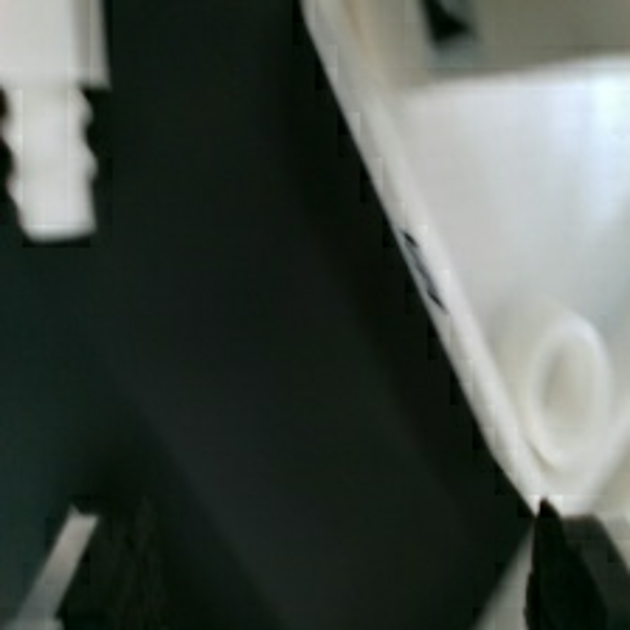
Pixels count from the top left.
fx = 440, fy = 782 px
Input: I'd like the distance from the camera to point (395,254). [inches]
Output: 7.1 inches.
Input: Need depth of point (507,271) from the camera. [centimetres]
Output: Roughly 18.6 centimetres.
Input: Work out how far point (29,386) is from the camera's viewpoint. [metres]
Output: 0.167 metres or so.
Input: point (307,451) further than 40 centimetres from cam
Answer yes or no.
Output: no
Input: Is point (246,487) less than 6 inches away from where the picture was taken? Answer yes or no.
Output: no
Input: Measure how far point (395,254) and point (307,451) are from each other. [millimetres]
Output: Around 58 millimetres, point to point.
